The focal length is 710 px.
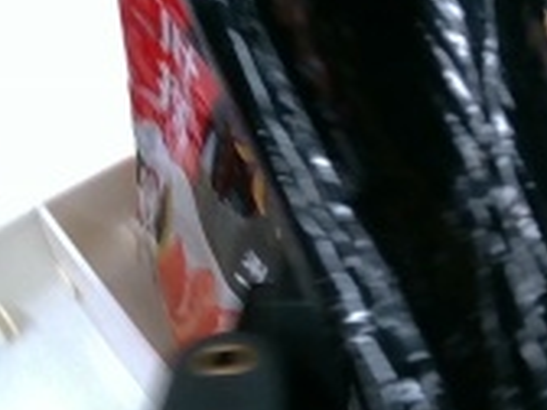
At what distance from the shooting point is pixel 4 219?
21.4 centimetres

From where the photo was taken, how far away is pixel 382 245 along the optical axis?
7.4 cm

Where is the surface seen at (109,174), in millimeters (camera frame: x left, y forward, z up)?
(49, 227, 10)

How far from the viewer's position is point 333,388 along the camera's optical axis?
76 mm

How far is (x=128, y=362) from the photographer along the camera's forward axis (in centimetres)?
24.3

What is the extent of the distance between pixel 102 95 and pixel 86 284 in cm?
10.0

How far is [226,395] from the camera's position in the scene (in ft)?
0.217

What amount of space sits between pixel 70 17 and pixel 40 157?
7.3 centimetres

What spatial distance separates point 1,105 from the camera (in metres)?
0.296

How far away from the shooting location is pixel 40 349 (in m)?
0.247

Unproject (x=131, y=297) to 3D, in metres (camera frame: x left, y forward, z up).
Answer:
(0.047, 0.253, -0.032)

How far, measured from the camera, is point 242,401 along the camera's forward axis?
0.214ft

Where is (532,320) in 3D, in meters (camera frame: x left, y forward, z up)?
(-0.026, 0.068, -0.012)

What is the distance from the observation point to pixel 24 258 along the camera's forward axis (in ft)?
0.748
